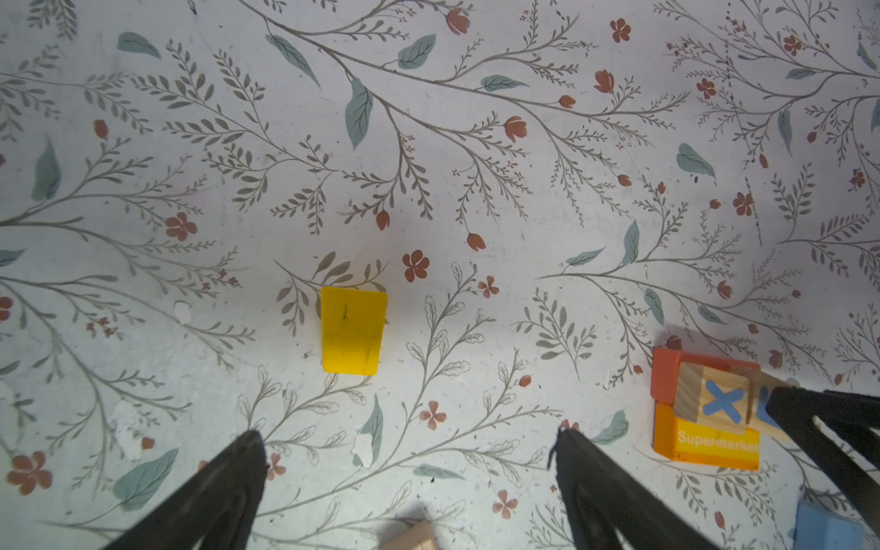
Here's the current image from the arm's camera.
If you nudge a selection box from the yellow block at (353, 310) to the plain wood block at (710, 390) on this image using arrow keys, do you press left or right?
=> right
Seen from the camera, does reaching the yellow block at (353, 310) from its right put the hand between the plain wood block at (710, 390) and the yellow block at (353, 310)?
=> yes
